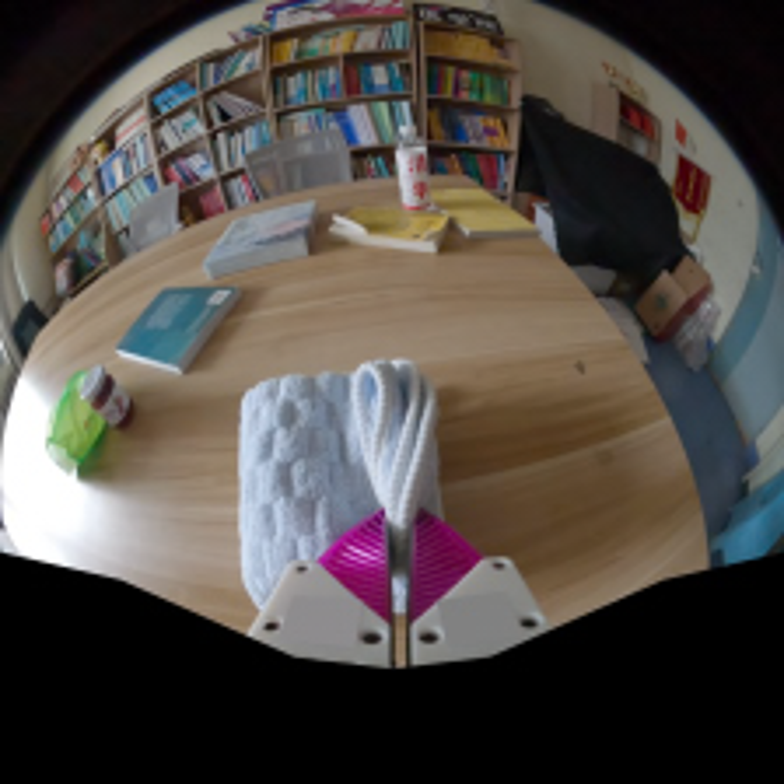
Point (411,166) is 122 mm above the work surface.
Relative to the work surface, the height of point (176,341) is 19 mm.
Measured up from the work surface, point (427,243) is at 18 mm.
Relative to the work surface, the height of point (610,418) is 0 mm.
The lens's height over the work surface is 263 mm.
